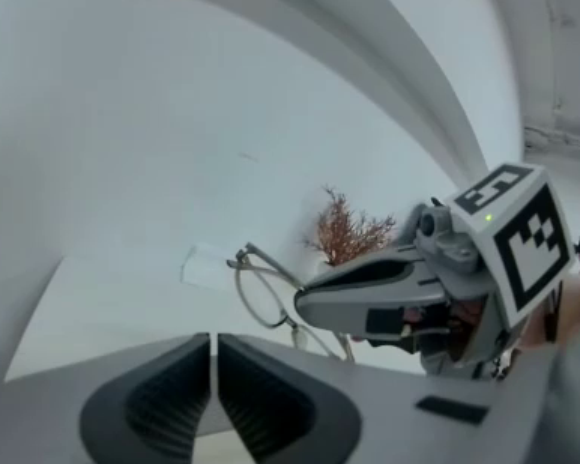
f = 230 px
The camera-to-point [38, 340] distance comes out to 144 millimeters.
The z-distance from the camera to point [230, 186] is 472 millimeters.
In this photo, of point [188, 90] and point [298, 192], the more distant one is point [298, 192].
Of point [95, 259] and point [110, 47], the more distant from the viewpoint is point [95, 259].
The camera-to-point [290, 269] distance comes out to 670 millimeters.
